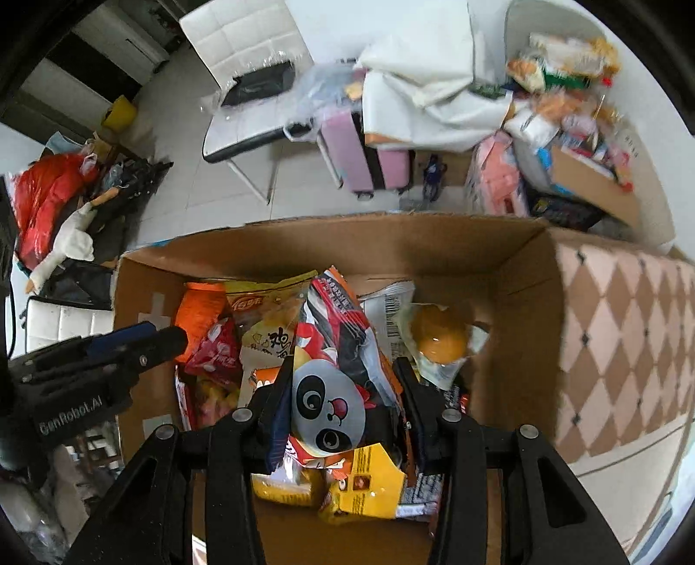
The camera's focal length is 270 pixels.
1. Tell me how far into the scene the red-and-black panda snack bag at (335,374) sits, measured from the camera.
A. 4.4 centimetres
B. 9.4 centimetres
B.
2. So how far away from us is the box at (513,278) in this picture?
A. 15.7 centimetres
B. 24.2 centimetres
A.
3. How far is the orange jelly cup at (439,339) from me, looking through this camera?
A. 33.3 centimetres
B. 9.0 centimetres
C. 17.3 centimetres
C.
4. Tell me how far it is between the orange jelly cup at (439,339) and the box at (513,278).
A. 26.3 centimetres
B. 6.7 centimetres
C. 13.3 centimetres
B.
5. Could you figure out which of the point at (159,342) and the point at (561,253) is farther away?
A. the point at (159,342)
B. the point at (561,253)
A.
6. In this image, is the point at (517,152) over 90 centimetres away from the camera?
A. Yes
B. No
B.
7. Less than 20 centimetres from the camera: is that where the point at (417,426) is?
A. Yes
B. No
A.
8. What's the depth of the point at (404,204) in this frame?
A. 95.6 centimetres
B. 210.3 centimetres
A.
